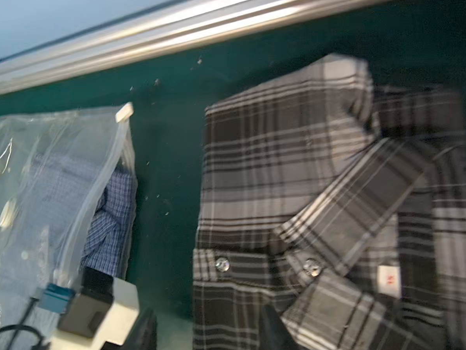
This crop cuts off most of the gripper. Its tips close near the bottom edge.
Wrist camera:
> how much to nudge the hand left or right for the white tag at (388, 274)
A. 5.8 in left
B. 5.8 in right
B
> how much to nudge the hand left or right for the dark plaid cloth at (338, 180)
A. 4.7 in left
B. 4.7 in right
B
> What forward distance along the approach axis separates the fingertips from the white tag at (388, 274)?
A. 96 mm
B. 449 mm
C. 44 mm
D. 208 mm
A
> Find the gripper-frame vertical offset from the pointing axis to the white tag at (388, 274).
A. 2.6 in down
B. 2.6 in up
A
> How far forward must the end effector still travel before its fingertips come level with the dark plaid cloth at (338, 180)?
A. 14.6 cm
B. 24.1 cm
A
